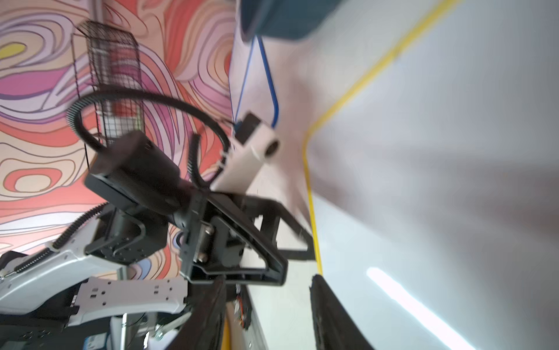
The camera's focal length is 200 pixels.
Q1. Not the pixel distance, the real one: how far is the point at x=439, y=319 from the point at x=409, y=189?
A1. Just about 6.8 cm.

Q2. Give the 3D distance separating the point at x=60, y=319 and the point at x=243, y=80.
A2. Roughly 56.6 cm.

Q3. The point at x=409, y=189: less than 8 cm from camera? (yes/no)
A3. No.

